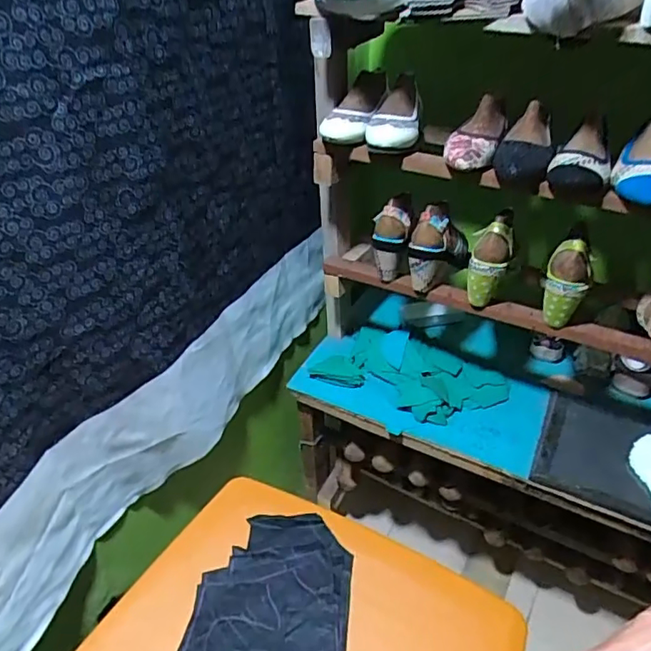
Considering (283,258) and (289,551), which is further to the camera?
(283,258)

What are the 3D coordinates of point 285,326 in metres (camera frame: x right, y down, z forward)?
(-0.092, 0.002, 1.258)

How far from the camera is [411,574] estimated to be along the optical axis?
2.504ft

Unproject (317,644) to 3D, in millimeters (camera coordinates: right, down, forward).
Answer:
(-10, 390, 668)

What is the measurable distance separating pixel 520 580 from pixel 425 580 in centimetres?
89.7

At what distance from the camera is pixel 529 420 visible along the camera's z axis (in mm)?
1112

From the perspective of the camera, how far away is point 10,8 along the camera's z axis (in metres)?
0.513

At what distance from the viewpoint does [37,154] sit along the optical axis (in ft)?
1.905

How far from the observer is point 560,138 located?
98.0cm

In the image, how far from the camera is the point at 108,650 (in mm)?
669

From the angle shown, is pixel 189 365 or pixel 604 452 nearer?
pixel 189 365

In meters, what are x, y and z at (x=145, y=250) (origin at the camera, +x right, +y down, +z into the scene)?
(-0.252, -0.104, 0.754)

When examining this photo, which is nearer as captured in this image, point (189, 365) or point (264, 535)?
point (264, 535)

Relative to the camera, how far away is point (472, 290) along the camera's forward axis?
0.959 meters

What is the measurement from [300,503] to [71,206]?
0.527 m

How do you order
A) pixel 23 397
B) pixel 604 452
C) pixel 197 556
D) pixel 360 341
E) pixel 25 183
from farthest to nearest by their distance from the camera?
pixel 360 341 > pixel 604 452 > pixel 197 556 > pixel 23 397 > pixel 25 183

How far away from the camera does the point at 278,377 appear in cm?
131.3

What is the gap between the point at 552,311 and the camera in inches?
36.31

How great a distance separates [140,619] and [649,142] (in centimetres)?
95.8

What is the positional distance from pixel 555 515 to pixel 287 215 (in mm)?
851

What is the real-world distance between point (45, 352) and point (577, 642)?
4.646ft

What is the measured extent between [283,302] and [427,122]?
496 millimetres

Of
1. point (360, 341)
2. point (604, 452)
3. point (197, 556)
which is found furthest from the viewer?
point (360, 341)
